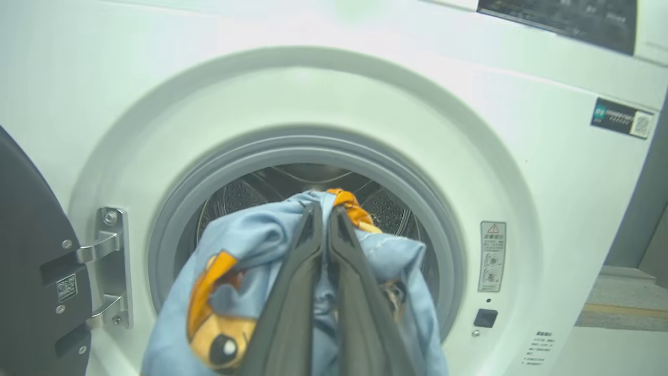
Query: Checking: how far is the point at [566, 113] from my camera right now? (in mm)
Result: I'd say 206 millimeters.
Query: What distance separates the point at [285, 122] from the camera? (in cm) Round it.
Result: It's about 21 centimeters away.
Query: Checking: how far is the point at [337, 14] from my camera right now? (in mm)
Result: 181 millimeters.
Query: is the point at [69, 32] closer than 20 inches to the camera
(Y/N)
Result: Y
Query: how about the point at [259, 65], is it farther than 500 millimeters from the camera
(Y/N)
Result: N
